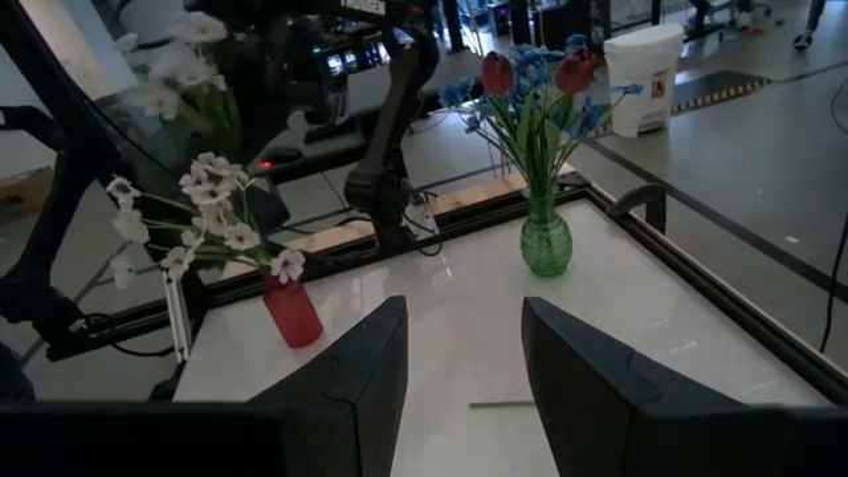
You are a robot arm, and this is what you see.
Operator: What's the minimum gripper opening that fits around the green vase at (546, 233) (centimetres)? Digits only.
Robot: 6.9
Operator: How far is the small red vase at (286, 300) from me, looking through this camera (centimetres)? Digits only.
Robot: 58.9
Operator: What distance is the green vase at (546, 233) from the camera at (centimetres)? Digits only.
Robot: 60.5
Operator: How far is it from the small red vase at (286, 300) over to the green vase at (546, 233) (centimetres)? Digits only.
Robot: 37.6
